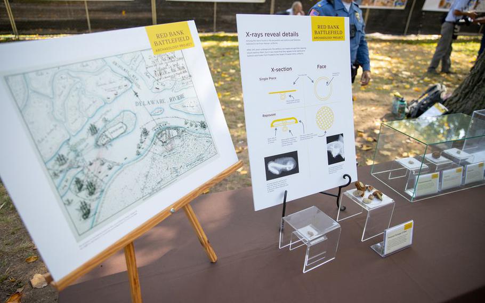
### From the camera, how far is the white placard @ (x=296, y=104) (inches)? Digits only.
55.2

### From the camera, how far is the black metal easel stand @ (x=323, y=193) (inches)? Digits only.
63.5

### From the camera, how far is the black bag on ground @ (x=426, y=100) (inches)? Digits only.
123.3

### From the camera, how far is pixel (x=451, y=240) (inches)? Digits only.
60.9

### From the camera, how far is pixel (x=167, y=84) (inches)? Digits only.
45.9

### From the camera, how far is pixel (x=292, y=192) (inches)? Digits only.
57.2

